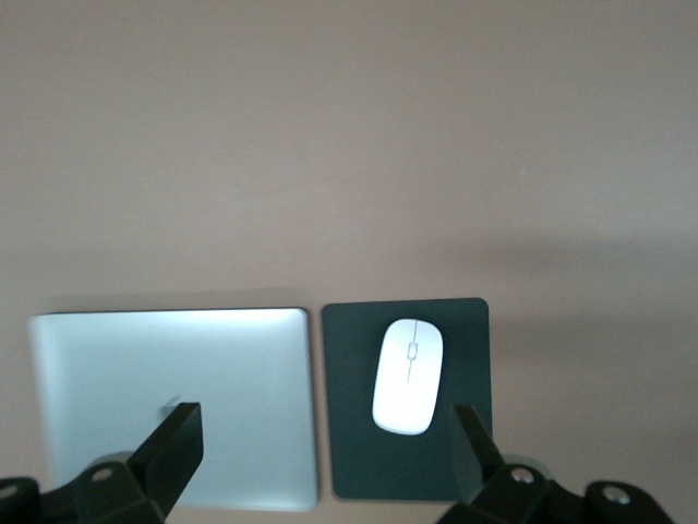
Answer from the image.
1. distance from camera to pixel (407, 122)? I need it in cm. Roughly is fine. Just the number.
39
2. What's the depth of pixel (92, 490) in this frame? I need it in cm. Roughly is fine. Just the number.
10
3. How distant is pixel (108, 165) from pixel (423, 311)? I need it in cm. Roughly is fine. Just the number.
35
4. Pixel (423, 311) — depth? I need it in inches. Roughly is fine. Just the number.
16
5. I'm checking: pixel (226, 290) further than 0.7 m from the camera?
no
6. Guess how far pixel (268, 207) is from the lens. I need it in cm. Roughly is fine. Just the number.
42
